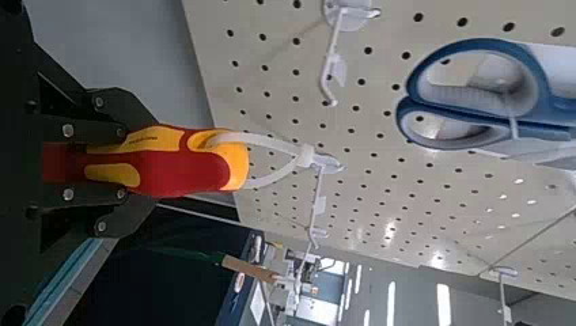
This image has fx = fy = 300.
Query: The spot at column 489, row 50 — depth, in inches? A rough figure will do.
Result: 5 inches
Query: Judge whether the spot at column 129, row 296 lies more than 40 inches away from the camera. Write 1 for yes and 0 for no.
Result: 1
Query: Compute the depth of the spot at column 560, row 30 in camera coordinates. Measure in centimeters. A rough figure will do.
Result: 19 centimeters
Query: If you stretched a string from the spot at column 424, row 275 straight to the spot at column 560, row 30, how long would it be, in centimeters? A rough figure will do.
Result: 313 centimeters
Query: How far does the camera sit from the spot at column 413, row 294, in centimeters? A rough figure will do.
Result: 277 centimeters
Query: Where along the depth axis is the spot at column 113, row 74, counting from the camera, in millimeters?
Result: 364 millimeters
